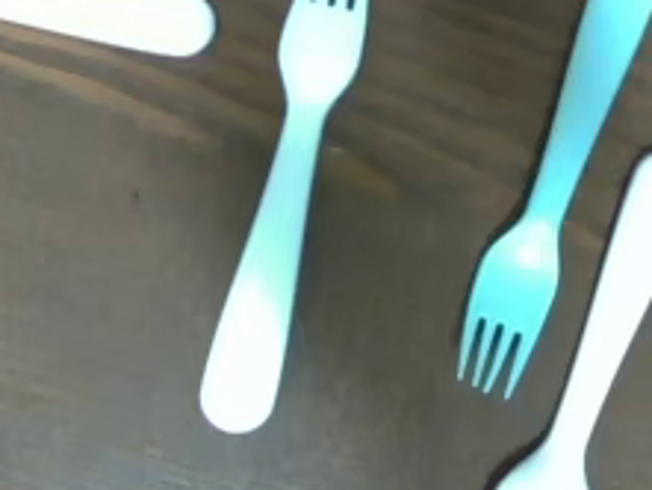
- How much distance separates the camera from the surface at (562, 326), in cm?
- 30.5 cm
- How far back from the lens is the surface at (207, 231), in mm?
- 308 mm
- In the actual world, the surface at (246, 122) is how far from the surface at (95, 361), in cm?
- 8.8 cm
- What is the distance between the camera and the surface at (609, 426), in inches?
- 11.8 in
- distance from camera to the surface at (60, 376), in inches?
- 11.7 in
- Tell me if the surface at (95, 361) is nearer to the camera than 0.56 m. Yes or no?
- yes
